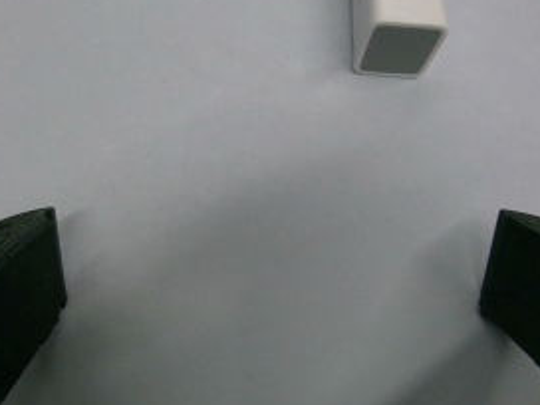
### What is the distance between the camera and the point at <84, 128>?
0.116 metres.

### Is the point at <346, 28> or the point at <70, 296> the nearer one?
The point at <70, 296>.

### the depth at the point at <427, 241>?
0.109 metres.

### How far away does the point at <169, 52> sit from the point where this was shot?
0.129 metres.

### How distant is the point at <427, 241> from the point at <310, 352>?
0.040 metres.

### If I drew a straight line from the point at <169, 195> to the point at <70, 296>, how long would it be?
0.034 metres.

